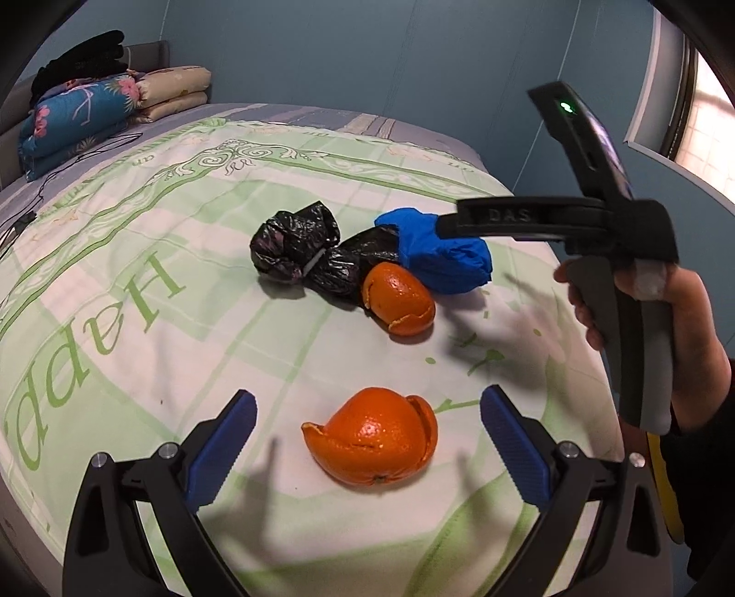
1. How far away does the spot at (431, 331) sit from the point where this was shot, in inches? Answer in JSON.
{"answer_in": 8.5}
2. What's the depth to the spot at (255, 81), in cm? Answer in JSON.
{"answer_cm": 121.0}
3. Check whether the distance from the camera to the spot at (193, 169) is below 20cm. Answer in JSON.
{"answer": false}
